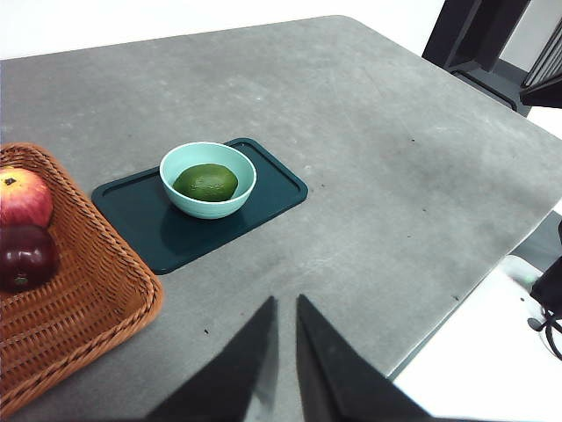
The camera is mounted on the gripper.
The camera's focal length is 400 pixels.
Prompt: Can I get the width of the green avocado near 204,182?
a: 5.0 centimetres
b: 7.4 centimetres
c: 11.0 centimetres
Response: b

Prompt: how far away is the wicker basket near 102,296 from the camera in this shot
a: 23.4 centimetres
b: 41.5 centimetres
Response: b

